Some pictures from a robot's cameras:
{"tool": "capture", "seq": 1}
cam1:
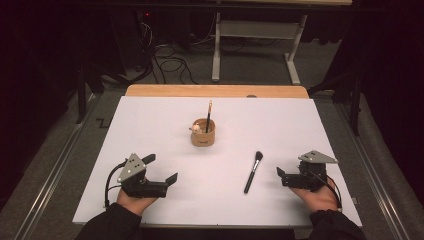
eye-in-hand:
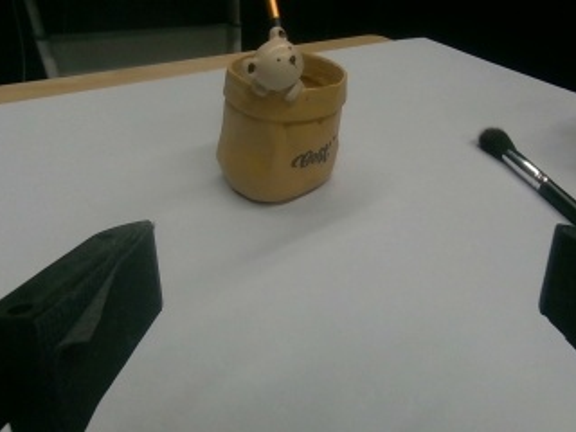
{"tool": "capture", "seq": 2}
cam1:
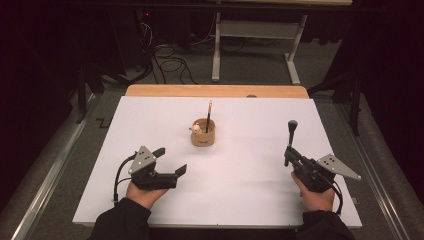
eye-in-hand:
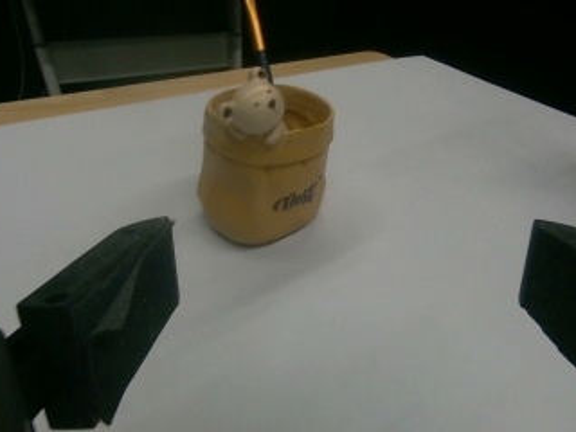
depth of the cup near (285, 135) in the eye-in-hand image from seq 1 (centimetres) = 23.1
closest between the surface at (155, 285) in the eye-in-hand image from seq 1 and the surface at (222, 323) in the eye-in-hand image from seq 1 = surface at (155, 285) in the eye-in-hand image from seq 1
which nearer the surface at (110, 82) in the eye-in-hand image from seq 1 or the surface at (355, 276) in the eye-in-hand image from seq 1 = surface at (355, 276) in the eye-in-hand image from seq 1
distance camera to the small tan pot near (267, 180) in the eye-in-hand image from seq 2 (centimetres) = 21.9
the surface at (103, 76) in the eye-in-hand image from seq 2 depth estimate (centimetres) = 158.1
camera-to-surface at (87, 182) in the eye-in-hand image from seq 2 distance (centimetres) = 29.2
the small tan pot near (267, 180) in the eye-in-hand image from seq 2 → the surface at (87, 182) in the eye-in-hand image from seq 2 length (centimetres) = 15.3
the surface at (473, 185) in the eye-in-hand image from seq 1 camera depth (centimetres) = 29.7
